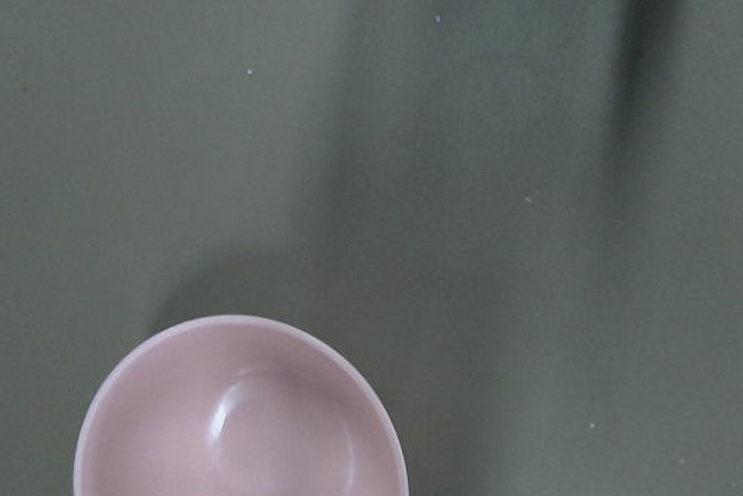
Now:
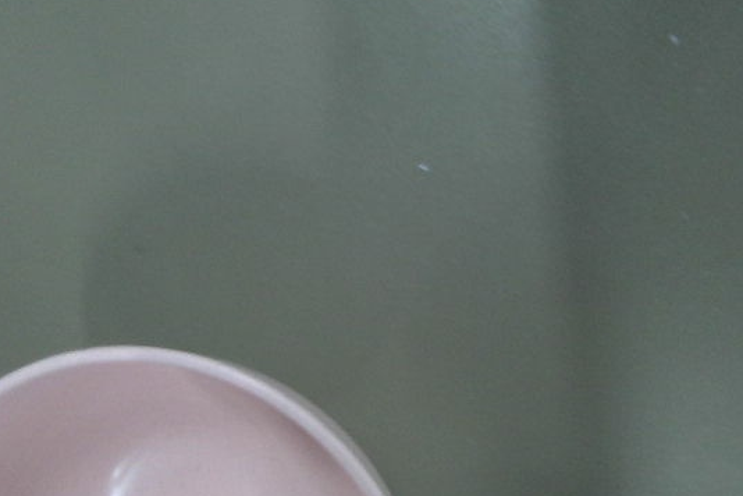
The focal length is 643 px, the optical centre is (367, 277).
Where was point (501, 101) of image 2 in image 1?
[320, 50]
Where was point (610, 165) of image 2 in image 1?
[383, 110]
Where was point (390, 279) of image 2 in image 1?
[218, 164]
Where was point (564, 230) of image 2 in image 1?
[345, 150]
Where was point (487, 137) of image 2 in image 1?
[306, 74]
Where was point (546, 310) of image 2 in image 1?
[322, 205]
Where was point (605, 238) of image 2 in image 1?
[371, 161]
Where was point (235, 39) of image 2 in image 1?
out of view
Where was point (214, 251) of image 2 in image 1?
[95, 120]
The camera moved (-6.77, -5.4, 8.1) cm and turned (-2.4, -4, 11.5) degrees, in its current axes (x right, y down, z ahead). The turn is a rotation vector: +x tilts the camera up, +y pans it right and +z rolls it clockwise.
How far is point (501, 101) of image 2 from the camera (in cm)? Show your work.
In image 1: (320, 50)
Lens distortion: small
Corrected for the turn = (320, 50) rotated by (2.4, 4, -11.5) degrees = (317, 30)
Shift in x = 317 - 501 = -184 px
Pixels from centre = 317 - 367 = -50 px
Depth = (focal length · move right - pixels from centre · move ahead) / shift = (643 · (-6.77) - (-50) · 8.1) / (-184) = (-4353.11 - (-405)) / (-184) = -3948.11 / (-184) = 21.5 cm
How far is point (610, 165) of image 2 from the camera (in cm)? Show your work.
In image 1: (383, 110)
Lens distortion: small
Corrected for the turn = (383, 110) rotated by (2.4, 4, -11.5) degrees = (391, 76)
Shift in x = 391 - 610 = -219 px
Pixels from centre = 391 - 367 = 24 px
Depth = (focal length · move right - pixels from centre · move ahead) / shift = (643 · (-6.77) - 24 · 8.1) / (-219) = (-4353.11 - 194.4) / (-219) = -4547.51 / (-219) = 20.8 cm
